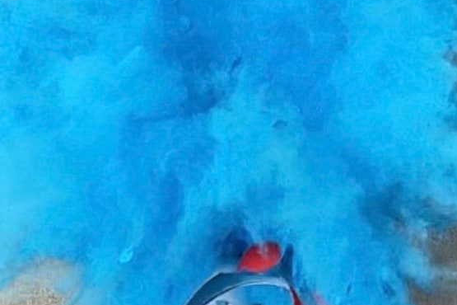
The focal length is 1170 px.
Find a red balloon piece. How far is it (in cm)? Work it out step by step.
Location: (260, 257)
Edge pixels: (238, 267), (279, 249)
Apparent span = √((279 - 238)² + (267 - 249)²) = 45 px
Real span ≈ 7.0 cm
Distance = focal length · real span / apparent span = 1170 · 7.0 / 45 = 182.0 cm
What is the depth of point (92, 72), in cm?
183.6
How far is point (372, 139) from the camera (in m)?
1.832
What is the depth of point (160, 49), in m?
1.864
